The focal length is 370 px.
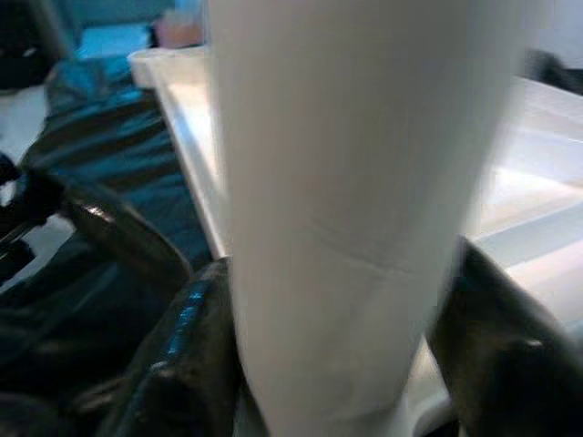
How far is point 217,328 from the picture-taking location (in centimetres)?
6.2

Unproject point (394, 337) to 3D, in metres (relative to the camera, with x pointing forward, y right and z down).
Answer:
(0.063, 0.018, 0.021)

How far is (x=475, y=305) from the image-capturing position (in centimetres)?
6.4

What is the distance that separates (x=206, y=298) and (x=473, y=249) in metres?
0.051

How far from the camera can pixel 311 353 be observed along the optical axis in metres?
0.061

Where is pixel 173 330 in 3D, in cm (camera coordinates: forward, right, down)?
(6.2, -2.0, 2.0)

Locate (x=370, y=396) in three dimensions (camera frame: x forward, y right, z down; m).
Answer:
(0.065, 0.014, 0.032)

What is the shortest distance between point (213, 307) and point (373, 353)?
1.11 inches

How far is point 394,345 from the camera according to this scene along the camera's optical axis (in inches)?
2.49

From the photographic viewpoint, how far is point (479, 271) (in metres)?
0.067

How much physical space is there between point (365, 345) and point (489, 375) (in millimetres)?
21

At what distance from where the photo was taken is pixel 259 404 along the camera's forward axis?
0.067m

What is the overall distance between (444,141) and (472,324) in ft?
0.104

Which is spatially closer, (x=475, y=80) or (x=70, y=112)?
(x=475, y=80)

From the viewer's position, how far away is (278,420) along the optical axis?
67 millimetres

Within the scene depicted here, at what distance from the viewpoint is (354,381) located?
2.48 inches

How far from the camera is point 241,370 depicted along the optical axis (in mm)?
67

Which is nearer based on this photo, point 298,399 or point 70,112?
point 298,399

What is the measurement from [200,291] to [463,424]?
0.171ft

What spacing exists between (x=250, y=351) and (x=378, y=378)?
23mm

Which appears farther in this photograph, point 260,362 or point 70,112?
point 70,112
